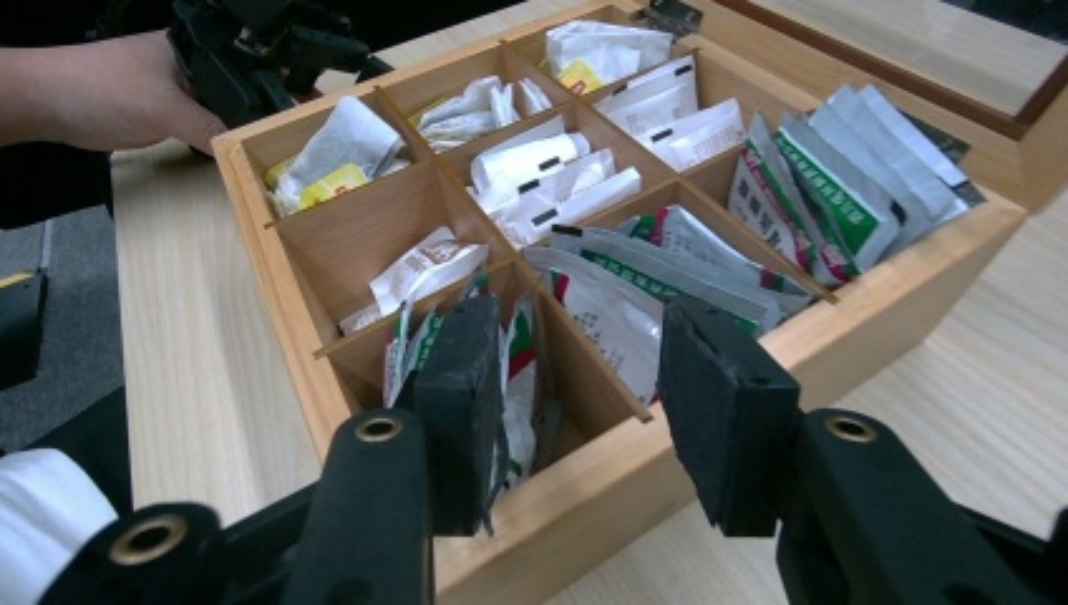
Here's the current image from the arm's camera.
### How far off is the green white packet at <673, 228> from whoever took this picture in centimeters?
19.8 centimeters.

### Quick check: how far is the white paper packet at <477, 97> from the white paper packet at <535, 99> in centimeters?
3.6 centimeters.

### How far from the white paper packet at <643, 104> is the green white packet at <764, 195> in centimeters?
8.7 centimeters.

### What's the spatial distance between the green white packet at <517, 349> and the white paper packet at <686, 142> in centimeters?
13.3 centimeters.

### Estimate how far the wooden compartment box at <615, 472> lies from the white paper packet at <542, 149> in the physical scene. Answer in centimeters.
15.3 centimeters.

